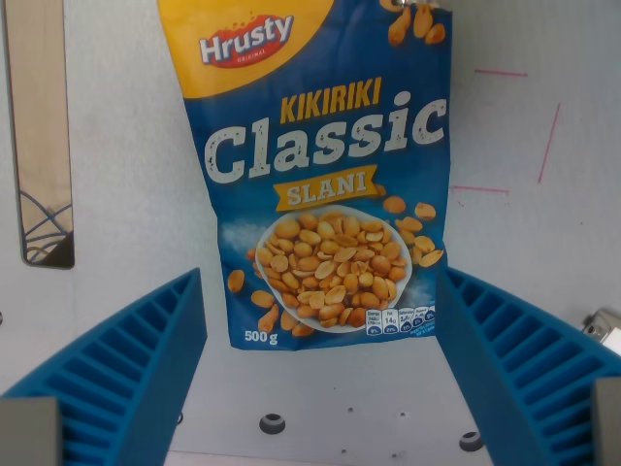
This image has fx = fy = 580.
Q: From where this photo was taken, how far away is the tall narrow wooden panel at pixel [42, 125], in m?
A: 0.331 metres
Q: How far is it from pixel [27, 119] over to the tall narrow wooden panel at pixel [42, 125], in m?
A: 0.008 metres
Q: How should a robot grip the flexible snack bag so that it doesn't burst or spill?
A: Gently, with light even pressure
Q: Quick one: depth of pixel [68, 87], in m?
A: 0.322 metres
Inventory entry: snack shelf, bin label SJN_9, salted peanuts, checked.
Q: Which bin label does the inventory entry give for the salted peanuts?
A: The bin label is SJN_9.
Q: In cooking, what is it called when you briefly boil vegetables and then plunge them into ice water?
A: Blanching
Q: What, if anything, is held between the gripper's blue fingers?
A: Nothing
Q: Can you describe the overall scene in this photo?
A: A blue and yellow bag of Hrusty peanuts lies on a pale, marked surface with a few holes in it. Two blue ribbed gripper fingers reach in from the lower corners. A wood-toned strip runs along the left side, and there are a few thin red lines on the right.
